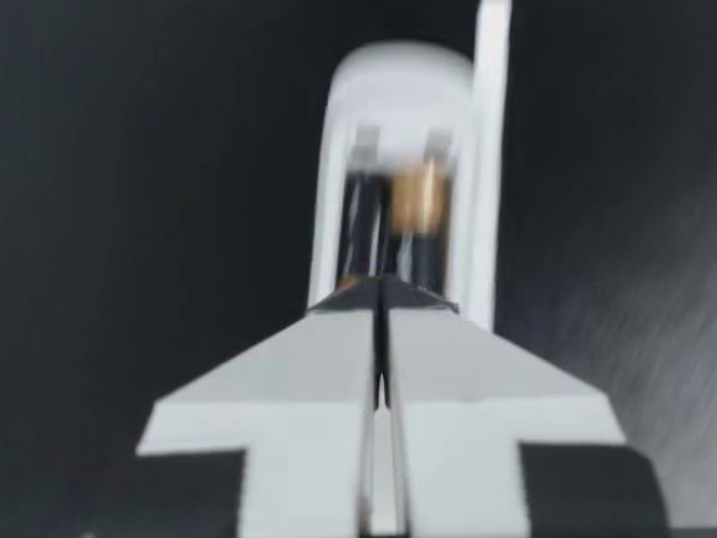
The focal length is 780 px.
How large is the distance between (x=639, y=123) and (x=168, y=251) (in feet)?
0.48

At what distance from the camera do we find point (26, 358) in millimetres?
230

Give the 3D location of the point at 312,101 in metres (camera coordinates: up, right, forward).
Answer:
(0.052, -0.014, 0.241)

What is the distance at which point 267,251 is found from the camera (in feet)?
0.76

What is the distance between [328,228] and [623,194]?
0.297 ft

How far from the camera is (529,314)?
0.23 m

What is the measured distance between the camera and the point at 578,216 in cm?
23.0

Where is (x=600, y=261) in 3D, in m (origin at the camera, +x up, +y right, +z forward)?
(0.002, 0.072, 0.228)

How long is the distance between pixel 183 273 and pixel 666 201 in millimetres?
146

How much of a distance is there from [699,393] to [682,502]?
3.1 centimetres

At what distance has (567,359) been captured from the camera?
0.22 metres

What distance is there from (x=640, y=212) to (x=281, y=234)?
108 mm

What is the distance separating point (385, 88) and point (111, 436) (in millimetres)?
126

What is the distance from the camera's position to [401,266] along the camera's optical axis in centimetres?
20.9

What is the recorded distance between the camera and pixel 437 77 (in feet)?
0.74

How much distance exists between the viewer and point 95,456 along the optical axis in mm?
224

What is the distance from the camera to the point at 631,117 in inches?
9.29

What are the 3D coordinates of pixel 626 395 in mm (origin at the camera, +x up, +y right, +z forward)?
(-36, 77, 220)
